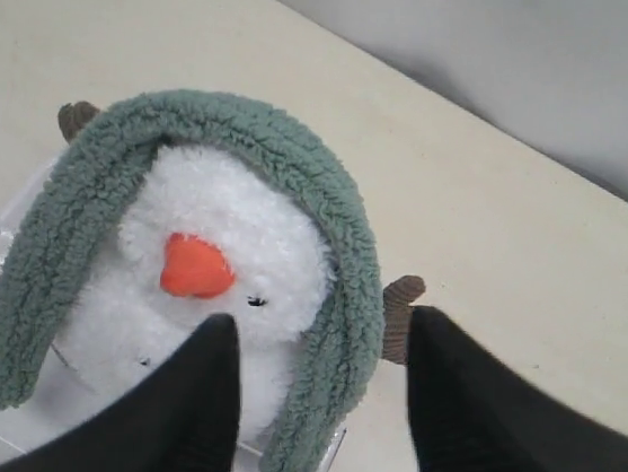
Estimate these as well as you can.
Q1. which of the surface at (249,328) and the surface at (357,78) does the camera see from farther away
A1. The surface at (357,78).

Q2. What's the straight distance from the surface at (577,189) over to the surface at (357,78)? I need it in cm.
A2. 20.5 cm.

Q3. Where along the depth axis is the surface at (439,223), counting from the camera? I need it in cm.
A3. 43.5 cm.

